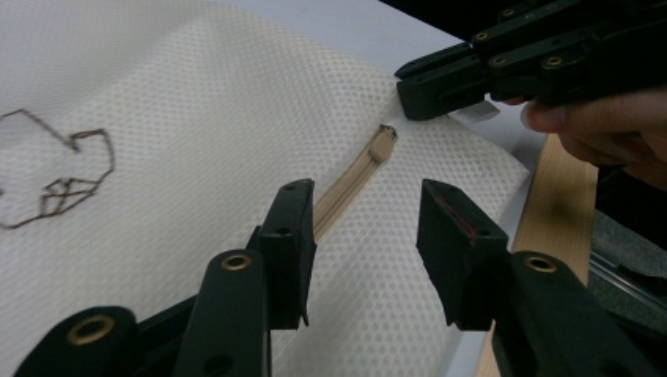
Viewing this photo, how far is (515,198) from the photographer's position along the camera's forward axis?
0.227 m

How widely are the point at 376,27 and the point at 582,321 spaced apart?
32.3cm

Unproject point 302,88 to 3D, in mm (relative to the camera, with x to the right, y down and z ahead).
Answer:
(-18, -59, 201)

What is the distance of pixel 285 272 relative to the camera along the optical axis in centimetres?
7.5

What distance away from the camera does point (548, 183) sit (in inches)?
9.84

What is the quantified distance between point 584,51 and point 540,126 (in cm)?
3.8

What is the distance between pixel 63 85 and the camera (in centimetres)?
18.9

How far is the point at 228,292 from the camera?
6.2 cm

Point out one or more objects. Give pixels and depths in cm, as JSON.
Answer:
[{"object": "tan zipper", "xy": [346, 184], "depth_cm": 17.5}]

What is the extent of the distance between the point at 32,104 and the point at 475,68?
0.227 m

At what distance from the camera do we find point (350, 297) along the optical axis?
146 mm

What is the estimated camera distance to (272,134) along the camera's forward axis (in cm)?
19.4

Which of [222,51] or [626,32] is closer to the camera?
[626,32]

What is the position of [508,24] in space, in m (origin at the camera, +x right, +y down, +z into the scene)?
(0.091, -0.086, 0.177)

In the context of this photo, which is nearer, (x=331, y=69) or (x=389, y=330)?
(x=389, y=330)

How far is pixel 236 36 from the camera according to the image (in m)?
0.222

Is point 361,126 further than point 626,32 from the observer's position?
Yes
